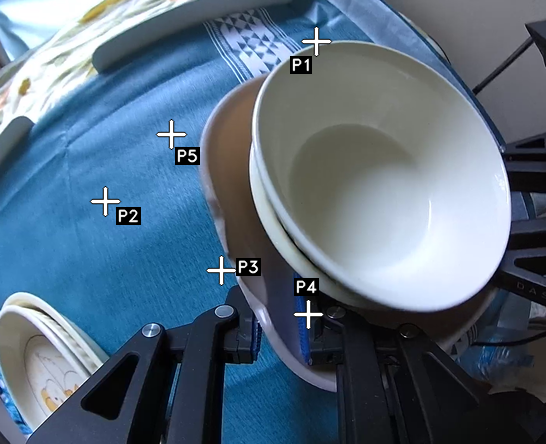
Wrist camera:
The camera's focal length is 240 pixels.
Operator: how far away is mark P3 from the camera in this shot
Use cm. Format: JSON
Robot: {"result_cm": 13.7}
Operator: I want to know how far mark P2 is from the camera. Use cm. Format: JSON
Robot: {"result_cm": 14.2}
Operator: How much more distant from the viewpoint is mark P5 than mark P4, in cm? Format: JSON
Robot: {"result_cm": 7.3}
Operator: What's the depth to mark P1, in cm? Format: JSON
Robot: {"result_cm": 17.5}
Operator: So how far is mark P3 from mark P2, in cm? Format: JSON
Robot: {"result_cm": 10.0}
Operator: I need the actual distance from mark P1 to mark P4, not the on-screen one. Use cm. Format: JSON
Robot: {"result_cm": 22.5}
